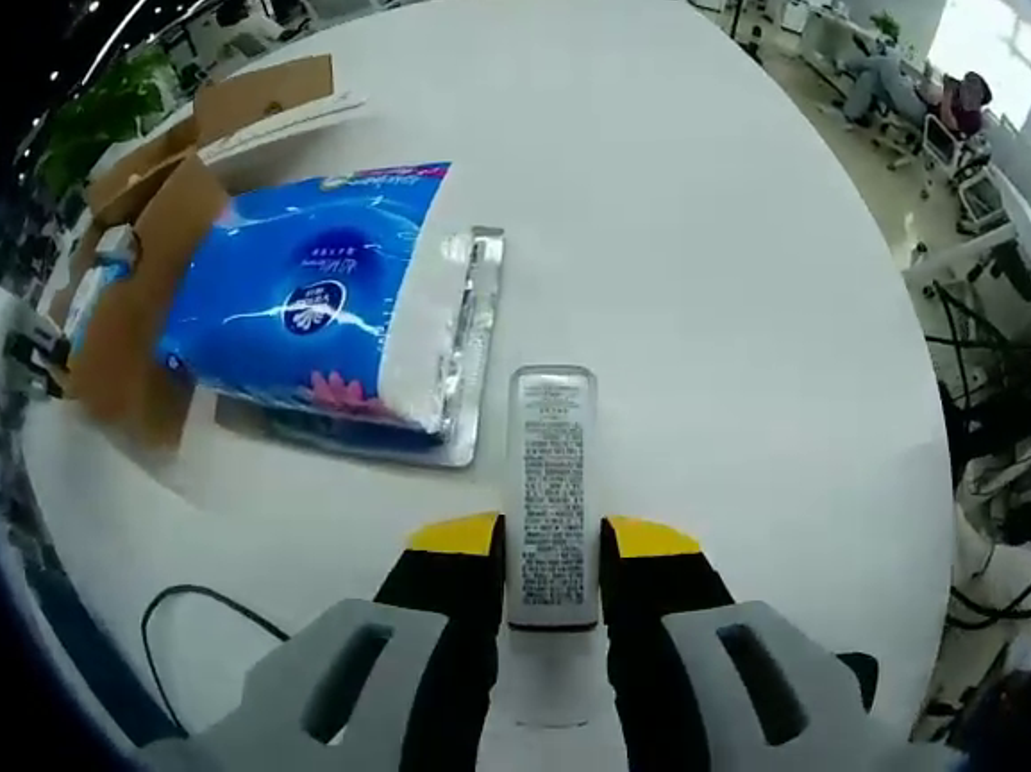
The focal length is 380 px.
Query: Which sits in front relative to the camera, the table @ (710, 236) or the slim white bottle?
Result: The slim white bottle
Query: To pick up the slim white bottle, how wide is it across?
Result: 2.6 centimetres
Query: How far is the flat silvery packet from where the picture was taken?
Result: 15.5 centimetres
